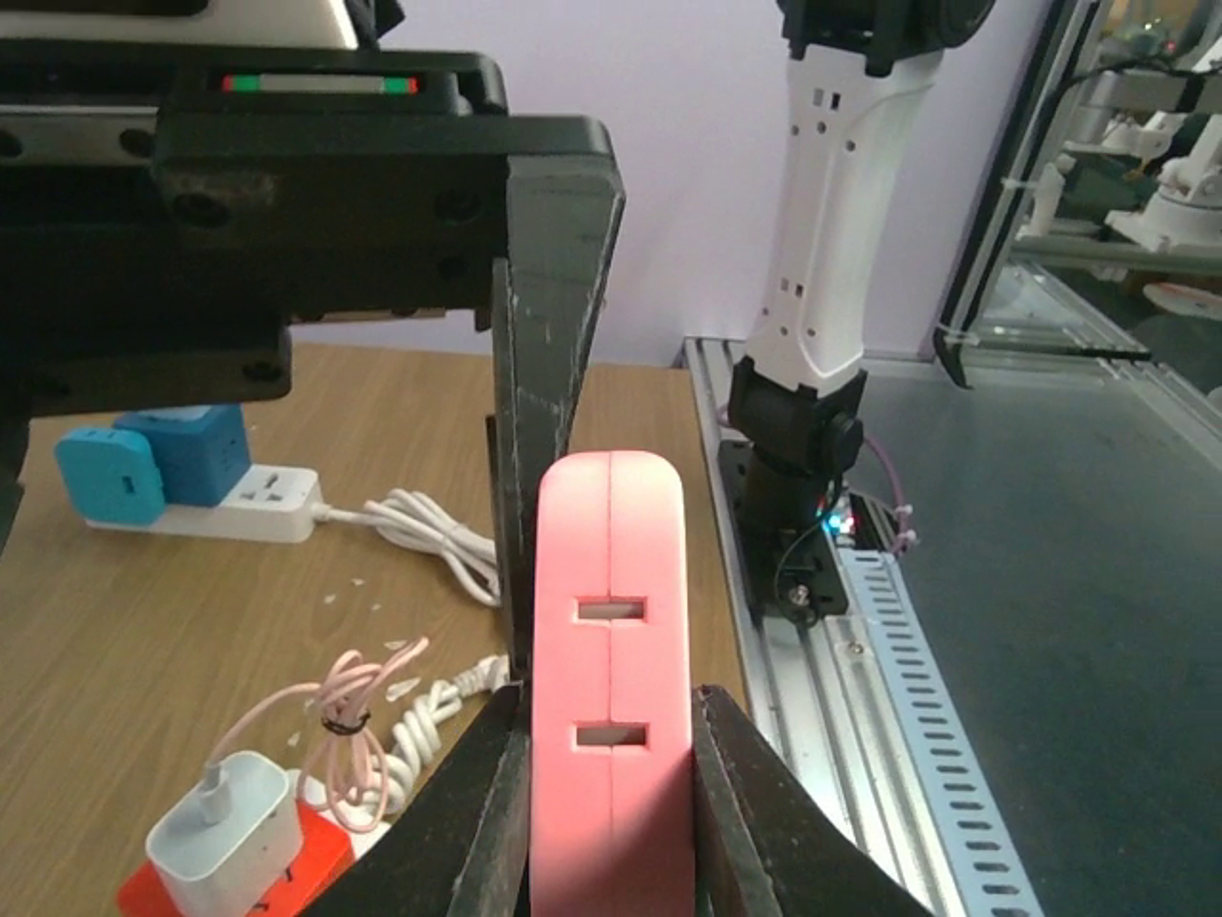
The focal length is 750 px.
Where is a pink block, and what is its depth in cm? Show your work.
Location: (613, 854)
Edges: (535, 684), (688, 684)
Apparent size = 688 - 535 = 153 px
Physical size ≈ 1.6 cm
Depth = focal length × physical size / apparent size = 750 × 1.6 / 153 = 7.8 cm
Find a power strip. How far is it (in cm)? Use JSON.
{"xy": [270, 507], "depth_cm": 51.7}
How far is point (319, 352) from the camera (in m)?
0.76
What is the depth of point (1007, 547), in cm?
60.3
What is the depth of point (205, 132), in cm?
10.8
